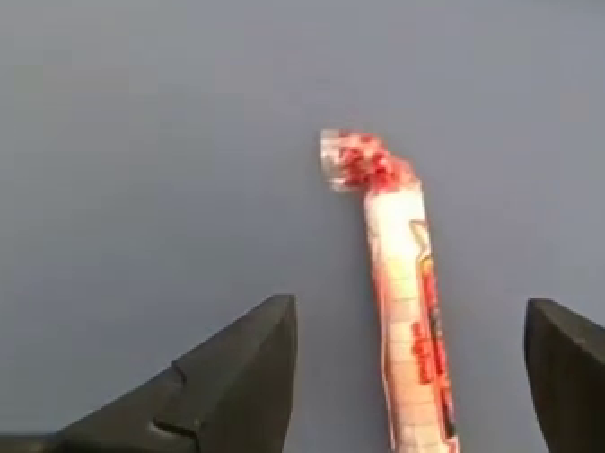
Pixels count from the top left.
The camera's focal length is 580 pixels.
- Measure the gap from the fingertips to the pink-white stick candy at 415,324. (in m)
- I'd put it at 0.006 meters.
